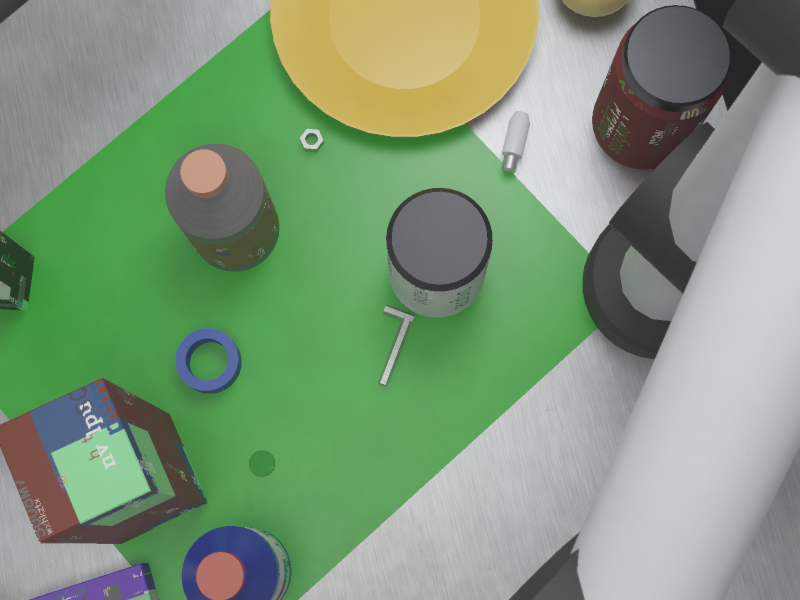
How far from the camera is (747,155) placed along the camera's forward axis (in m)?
0.483

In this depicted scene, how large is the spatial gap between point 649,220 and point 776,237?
0.967 ft

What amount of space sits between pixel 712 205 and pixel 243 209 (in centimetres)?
34.1

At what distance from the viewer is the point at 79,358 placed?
0.962m

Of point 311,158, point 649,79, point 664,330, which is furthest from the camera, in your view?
point 311,158

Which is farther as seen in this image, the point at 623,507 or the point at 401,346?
the point at 401,346

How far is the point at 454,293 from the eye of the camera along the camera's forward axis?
2.872ft

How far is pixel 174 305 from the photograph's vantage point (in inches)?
38.16

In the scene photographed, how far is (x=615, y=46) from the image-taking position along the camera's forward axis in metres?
1.006

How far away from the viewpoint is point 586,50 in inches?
39.61

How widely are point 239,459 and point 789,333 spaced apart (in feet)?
1.821

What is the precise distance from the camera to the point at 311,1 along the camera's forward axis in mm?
1006

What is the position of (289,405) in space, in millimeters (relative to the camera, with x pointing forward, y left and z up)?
(953, 84, -80)

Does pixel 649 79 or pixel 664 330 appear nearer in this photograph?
pixel 649 79

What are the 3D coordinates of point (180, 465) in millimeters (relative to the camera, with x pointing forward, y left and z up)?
(888, 156, -117)

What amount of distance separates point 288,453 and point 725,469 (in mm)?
503

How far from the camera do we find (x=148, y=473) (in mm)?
752

